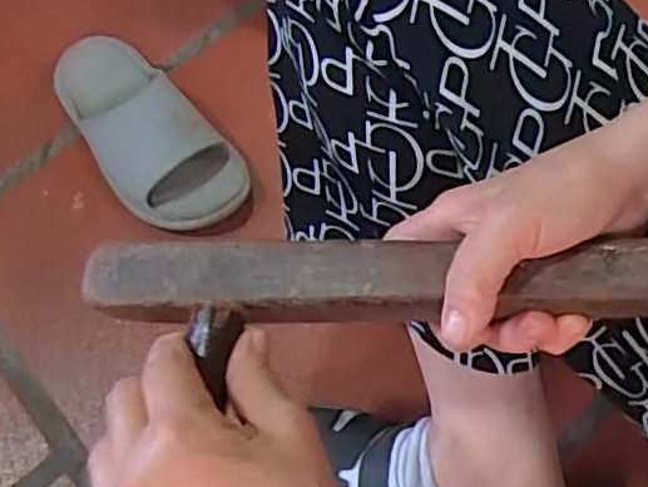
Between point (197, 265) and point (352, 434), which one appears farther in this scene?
point (352, 434)

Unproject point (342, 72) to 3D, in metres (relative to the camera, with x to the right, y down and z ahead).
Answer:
(0.010, -0.089, 0.395)

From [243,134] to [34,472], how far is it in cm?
33.1

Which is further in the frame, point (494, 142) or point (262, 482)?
point (494, 142)

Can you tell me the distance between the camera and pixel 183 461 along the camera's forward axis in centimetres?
27.2

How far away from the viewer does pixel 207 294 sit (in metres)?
0.360

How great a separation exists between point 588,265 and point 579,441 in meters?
0.313

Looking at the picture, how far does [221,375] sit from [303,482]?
0.211 feet

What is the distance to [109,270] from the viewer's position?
15.17 inches

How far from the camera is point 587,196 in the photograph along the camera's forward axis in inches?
11.96

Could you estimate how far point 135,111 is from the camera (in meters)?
0.665

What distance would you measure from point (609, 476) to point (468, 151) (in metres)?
0.310

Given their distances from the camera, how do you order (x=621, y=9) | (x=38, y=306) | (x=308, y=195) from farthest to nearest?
(x=38, y=306) > (x=308, y=195) > (x=621, y=9)

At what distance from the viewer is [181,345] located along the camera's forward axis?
0.320m

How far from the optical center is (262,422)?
0.299 m

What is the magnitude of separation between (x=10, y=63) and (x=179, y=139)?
26.9 cm

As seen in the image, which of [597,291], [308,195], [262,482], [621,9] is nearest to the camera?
[262,482]

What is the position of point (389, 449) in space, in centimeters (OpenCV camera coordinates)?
(4.4, 13.6, 51.2)

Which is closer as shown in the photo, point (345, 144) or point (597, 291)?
point (597, 291)

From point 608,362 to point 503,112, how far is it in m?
0.148

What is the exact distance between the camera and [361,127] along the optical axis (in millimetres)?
402

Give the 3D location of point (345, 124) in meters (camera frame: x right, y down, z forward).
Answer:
(0.012, -0.063, 0.408)

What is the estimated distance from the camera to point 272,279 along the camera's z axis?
348 mm
